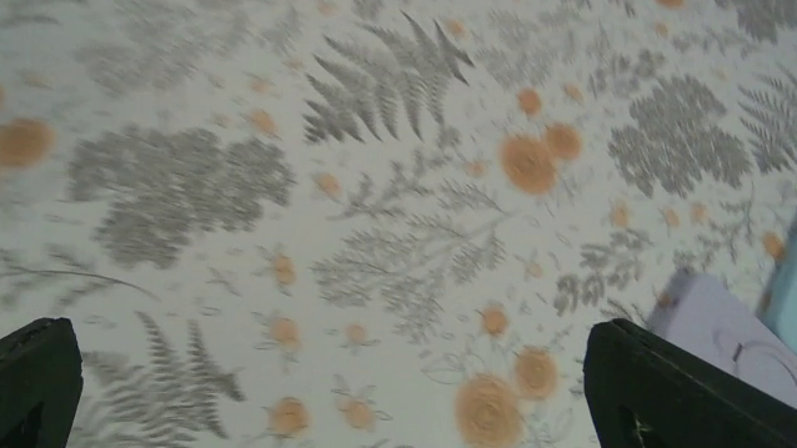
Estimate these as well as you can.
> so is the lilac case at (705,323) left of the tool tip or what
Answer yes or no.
No.
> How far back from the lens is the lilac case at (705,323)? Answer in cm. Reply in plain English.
36.7cm.
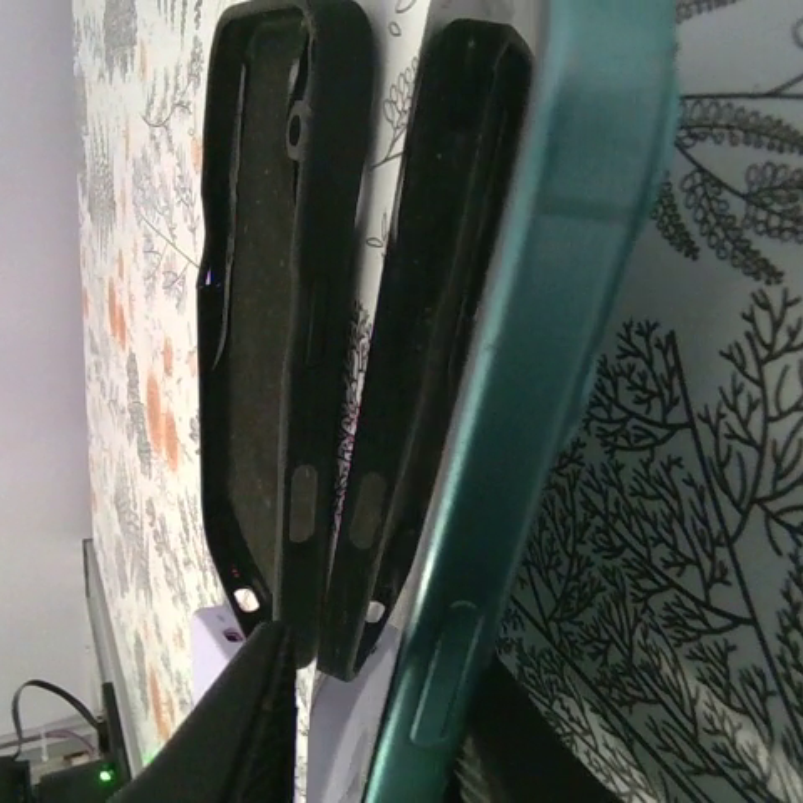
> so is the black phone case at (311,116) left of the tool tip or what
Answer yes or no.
Yes.
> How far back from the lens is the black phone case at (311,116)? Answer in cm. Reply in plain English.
12.5cm.
